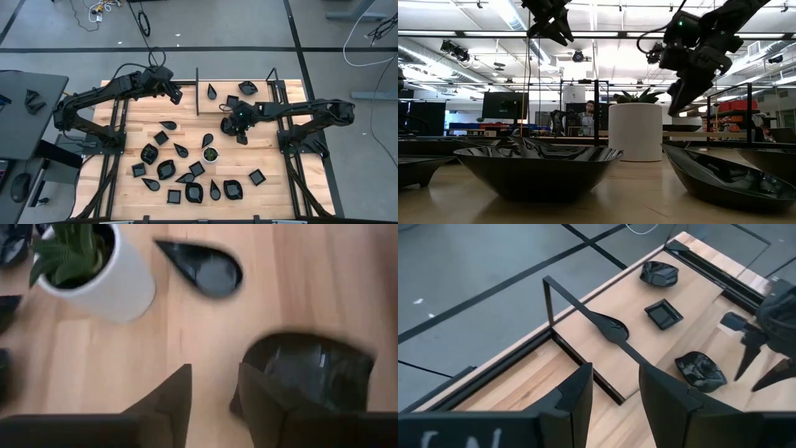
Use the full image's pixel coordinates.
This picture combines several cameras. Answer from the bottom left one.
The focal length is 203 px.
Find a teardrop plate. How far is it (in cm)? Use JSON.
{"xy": [205, 270], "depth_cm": 20.0}
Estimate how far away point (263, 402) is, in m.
0.08
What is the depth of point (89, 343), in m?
0.22
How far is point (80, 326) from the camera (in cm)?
22.6
